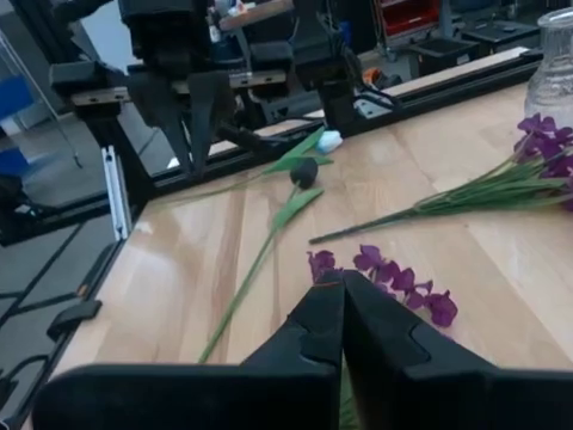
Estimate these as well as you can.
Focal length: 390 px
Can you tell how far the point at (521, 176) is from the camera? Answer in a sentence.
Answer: From the viewpoint of this photo, the point at (521, 176) is 36.6cm away.
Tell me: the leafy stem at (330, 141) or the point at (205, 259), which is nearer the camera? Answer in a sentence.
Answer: Comparing the leafy stem at (330, 141) and the point at (205, 259), the smaller distance from the camera belongs to the point at (205, 259).
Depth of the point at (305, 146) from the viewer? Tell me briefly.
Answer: The point at (305, 146) appears at a camera distance of 58.6cm.
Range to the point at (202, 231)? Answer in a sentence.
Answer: From the viewpoint of this photo, the point at (202, 231) is 52.5cm away.
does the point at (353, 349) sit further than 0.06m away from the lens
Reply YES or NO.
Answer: YES
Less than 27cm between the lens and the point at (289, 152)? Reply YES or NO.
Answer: NO
